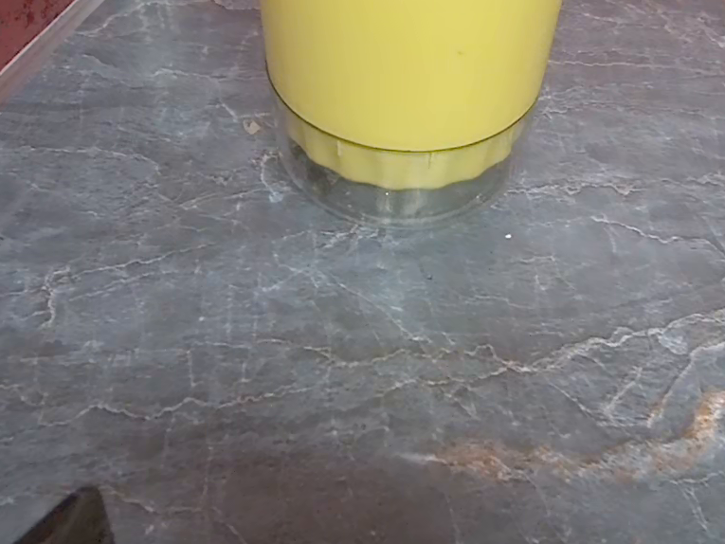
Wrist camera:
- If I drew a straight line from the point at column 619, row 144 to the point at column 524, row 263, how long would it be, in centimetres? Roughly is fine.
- Approximately 9 cm
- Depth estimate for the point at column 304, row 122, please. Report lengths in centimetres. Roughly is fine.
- Approximately 23 cm
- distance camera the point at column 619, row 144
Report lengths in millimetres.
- Approximately 284 mm
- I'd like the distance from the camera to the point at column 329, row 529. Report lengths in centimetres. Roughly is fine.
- Approximately 20 cm
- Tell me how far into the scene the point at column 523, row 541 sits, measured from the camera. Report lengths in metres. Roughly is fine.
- Approximately 0.19 m
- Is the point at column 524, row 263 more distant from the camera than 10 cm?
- Yep
